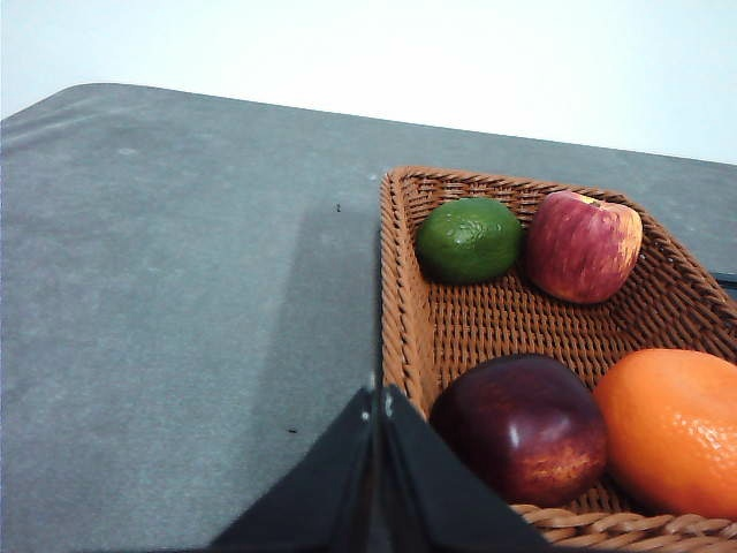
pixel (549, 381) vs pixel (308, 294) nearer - Pixel (549, 381)
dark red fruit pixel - (521, 425)
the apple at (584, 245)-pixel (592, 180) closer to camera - The apple at (584, 245)
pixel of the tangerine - (673, 427)
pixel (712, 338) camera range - 28.7 cm
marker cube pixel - Marker cube not found
